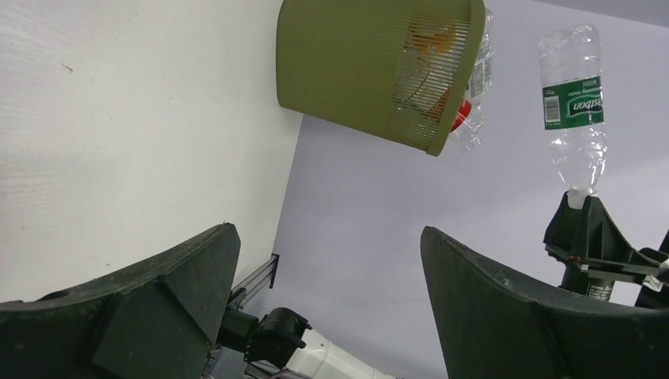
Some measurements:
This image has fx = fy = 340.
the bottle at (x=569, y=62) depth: 41.5 centimetres
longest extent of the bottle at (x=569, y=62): 22.7 centimetres
